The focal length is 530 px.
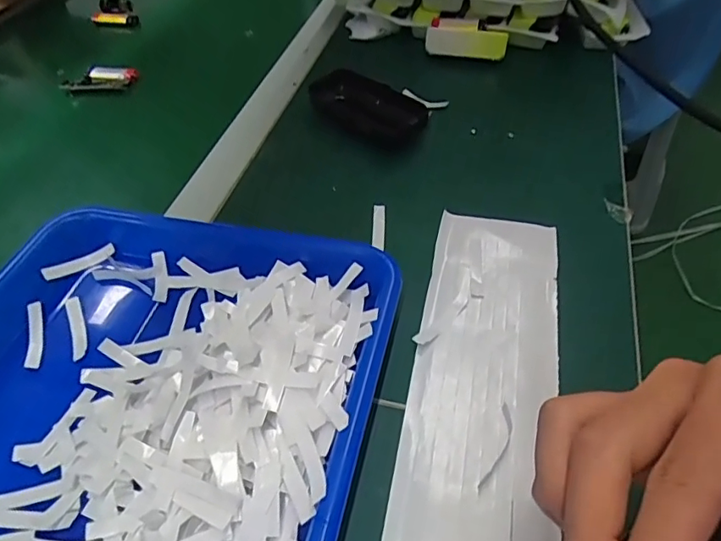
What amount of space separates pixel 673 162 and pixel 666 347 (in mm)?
486

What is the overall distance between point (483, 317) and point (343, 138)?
208 millimetres

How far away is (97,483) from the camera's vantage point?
26.0 cm

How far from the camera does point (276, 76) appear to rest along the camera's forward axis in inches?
21.05

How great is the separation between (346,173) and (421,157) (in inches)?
2.59

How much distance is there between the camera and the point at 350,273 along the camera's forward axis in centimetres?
32.4

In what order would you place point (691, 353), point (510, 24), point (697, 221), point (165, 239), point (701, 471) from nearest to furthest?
point (701, 471)
point (165, 239)
point (510, 24)
point (691, 353)
point (697, 221)

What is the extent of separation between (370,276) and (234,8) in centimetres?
90.6

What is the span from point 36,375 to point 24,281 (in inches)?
3.09

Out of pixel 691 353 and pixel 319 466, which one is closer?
pixel 319 466

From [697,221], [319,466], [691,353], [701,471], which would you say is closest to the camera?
[701,471]

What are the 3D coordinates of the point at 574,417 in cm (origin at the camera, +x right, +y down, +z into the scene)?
(7.4, 5.1, 18.2)

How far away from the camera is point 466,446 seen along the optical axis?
27.1 cm

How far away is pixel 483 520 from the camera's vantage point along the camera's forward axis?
248mm

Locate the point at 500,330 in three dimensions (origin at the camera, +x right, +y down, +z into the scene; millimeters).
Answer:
(84, 36, 320)

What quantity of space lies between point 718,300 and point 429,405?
1.344 m

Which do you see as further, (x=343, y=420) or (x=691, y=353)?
(x=691, y=353)

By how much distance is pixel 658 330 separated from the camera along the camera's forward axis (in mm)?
1263

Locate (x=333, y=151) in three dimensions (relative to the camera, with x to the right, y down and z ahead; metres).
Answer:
(-0.023, -0.101, 0.452)

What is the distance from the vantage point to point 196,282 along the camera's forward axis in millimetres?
351

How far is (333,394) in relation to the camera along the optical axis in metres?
0.272

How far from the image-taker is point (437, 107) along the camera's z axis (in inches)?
19.07

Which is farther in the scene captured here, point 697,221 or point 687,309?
point 697,221
